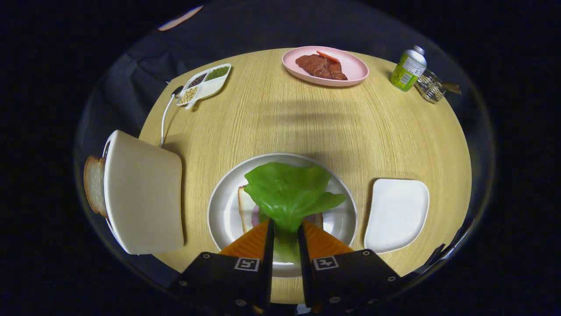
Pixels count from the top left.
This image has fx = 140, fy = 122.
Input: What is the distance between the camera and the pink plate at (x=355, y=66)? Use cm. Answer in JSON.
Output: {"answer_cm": 25.3}
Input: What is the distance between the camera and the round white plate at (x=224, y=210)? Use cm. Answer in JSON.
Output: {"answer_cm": 19.4}
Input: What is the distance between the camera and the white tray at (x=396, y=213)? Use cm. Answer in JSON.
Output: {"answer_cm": 16.7}
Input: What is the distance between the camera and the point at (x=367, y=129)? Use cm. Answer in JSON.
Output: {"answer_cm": 21.6}
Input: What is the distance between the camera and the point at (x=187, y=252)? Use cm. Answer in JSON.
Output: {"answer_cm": 18.6}
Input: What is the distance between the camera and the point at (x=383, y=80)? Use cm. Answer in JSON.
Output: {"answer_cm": 24.6}
